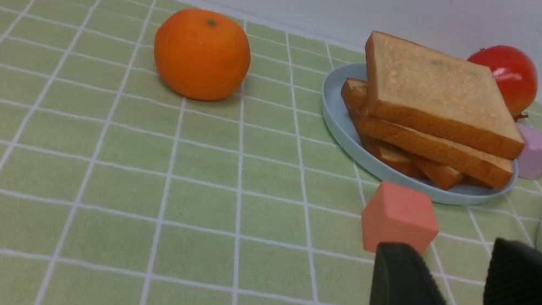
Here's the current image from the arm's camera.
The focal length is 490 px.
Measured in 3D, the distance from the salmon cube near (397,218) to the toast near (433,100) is 4.6 inches.
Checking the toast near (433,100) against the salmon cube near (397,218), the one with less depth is the salmon cube.
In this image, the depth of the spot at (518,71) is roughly 18.5 inches.
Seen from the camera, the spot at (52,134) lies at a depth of 12.2 inches.
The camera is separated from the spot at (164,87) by 15.5 inches.
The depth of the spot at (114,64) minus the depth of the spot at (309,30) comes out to -6.6 inches.
